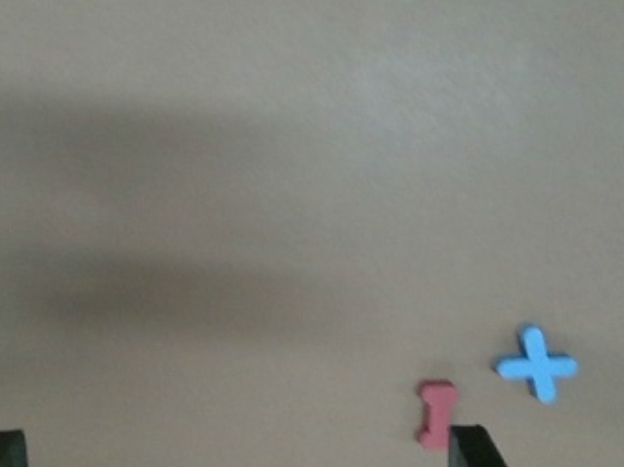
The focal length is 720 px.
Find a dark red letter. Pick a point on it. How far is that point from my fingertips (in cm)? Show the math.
Where the fingertips would meet: pixel (239, 438), depth ≈ 16.4 cm
Dark red letter: pixel (436, 410), depth ≈ 34.2 cm
Ahead = object depth - fingertip depth = 34.2 - 16.4 = 17.8 cm
Right of the fingertips ≈ 8.3 cm
Down from the fingertips ≈ 5.2 cm
Distance = sqrt(ahead^2 + right^2 + down^2) = sqrt(17.8^2 + 8.3^2 + 5.2^2) = 20.3 cm
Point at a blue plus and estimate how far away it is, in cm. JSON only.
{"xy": [536, 364], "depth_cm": 34.2}
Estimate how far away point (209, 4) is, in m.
0.32
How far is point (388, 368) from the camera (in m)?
0.34
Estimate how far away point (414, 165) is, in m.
0.34
